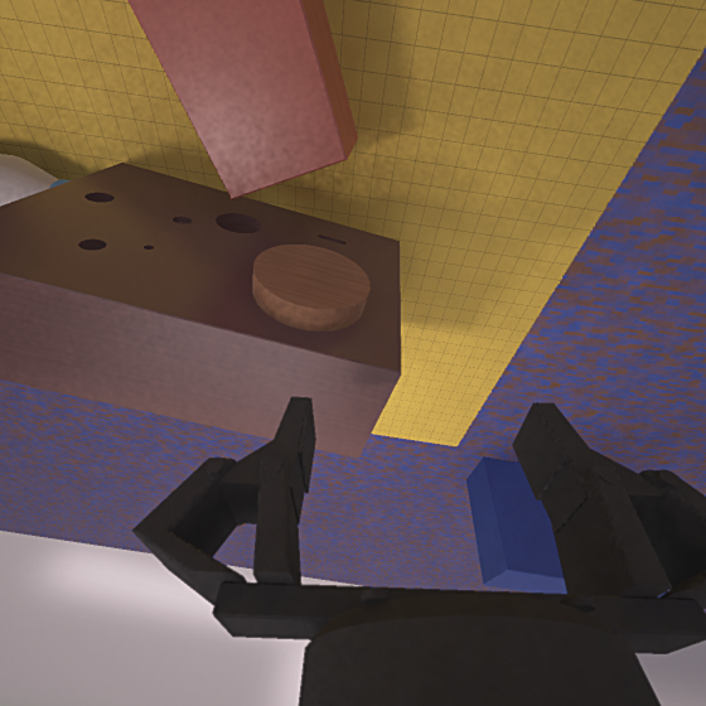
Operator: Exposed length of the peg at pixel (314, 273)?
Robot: 1.2 cm
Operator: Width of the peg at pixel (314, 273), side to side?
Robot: 5.3 cm
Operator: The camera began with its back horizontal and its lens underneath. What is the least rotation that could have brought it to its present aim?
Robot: 43°
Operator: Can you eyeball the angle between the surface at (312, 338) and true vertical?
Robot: 0°
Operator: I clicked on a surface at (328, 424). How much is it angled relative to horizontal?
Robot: 0°
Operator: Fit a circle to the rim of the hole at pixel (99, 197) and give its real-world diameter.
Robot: 1.3 cm
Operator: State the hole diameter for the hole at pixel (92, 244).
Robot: 1.0 cm
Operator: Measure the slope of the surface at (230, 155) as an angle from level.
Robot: 0°
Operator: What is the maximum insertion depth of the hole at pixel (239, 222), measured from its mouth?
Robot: 0.7 cm
